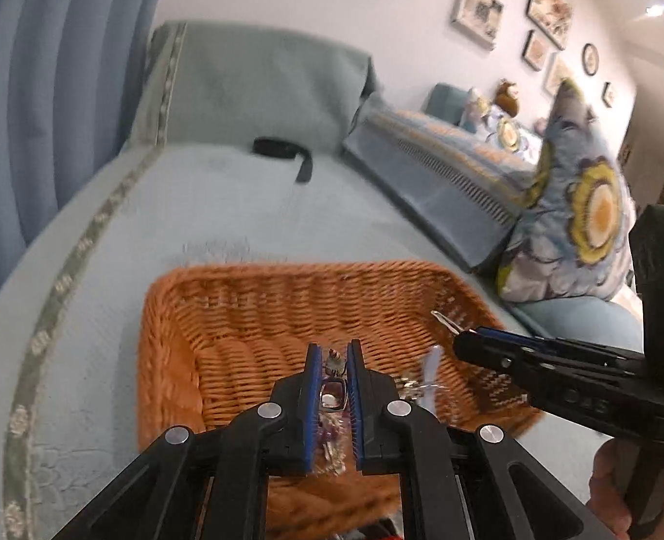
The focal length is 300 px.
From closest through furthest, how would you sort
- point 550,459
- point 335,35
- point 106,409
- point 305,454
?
1. point 305,454
2. point 106,409
3. point 550,459
4. point 335,35

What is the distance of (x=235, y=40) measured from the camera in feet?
2.435

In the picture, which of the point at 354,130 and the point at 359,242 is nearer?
the point at 359,242

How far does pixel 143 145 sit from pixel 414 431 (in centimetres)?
103.3

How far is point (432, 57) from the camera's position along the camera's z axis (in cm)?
108.1

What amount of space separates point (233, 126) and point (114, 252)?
71.8cm

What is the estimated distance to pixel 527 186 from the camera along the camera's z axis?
1.522 ft

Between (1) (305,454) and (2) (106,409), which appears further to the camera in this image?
(2) (106,409)

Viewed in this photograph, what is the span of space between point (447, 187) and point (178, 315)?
1.908ft

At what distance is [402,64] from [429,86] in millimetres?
184

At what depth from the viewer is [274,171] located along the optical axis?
700mm

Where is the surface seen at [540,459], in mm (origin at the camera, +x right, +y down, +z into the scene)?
(208, 187, 198)

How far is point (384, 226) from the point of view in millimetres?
563

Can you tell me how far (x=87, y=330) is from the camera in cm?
20.5

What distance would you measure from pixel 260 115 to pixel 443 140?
0.592 metres

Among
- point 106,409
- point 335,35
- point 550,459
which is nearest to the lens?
point 106,409

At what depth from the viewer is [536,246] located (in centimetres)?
38.0

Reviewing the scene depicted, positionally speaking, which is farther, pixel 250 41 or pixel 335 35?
pixel 335 35

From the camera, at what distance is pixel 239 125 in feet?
2.858

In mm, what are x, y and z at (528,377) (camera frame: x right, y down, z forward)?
(93, 50, 113)

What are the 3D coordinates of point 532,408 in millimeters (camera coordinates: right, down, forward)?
(156, 106, 176)

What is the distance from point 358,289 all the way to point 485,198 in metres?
0.395

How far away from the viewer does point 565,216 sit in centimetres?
34.5
